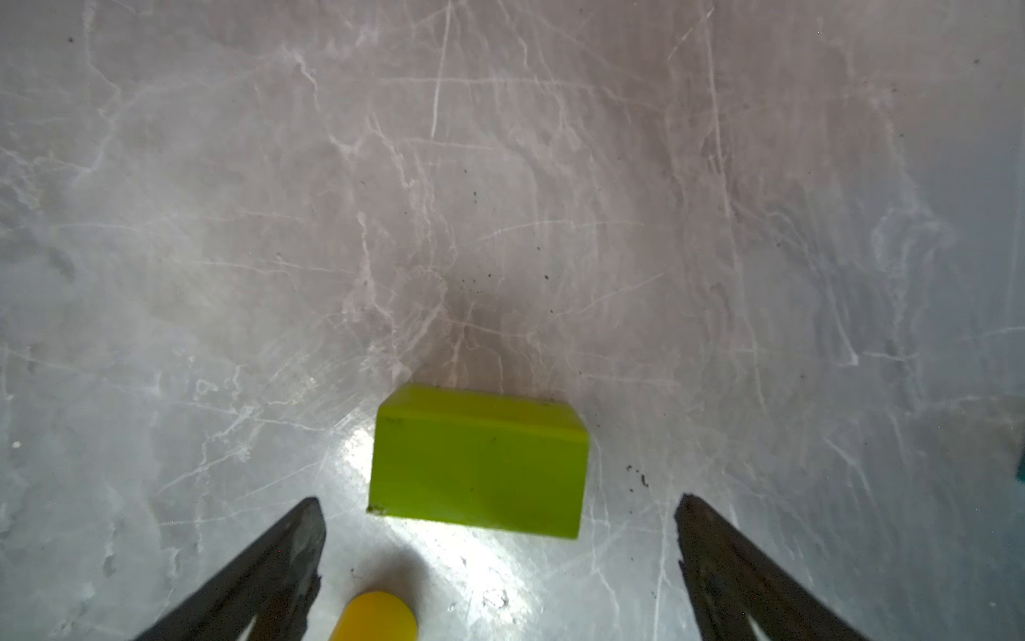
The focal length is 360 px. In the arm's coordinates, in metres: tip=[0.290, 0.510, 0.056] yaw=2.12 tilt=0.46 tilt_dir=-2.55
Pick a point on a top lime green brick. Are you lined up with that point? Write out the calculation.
Top lime green brick: pixel (478, 459)
Going straight down, the gripper lands at: (497, 498)
Gap right in the picture: about -0.005 m
Gap up in the picture: about 0.010 m
Picture right, in the arm's axes = (cos(yaw), sin(yaw)) = (cos(2.12), sin(2.12)) = (-0.522, 0.853)
Picture up, in the arm's axes = (-sin(yaw), cos(yaw)) = (-0.853, -0.522)
Move = gap right * picture right + gap up * picture up = -0.005 * (-0.522, 0.853) + 0.010 * (-0.853, -0.522) = (-0.006, -0.009) m
Goal = tip + move = (0.290, 0.510) + (-0.006, -0.009) = (0.284, 0.501) m
Length of the move = sqrt((-0.006)^2 + (-0.009)^2) = 0.011 m
Lined up (within 0.02 m)? 0.011 < 0.02, so yes
